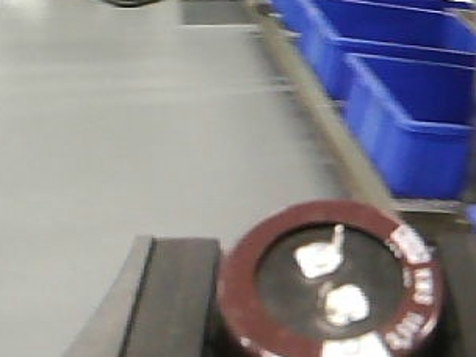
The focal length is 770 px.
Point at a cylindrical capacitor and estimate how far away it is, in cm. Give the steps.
Pixel: (329, 295)
Edges: (227, 342), (432, 342)
Size in pixels = 432 - 227 = 205 px
Physical size ≈ 2.6 cm
Depth = focal length × physical size / size in pixels = 770 × 2.6 / 205 = 9.8 cm
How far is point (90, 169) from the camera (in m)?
2.129
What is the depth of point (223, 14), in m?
3.173
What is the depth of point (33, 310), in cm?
163.8
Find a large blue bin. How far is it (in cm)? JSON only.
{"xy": [409, 143], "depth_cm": 147.9}
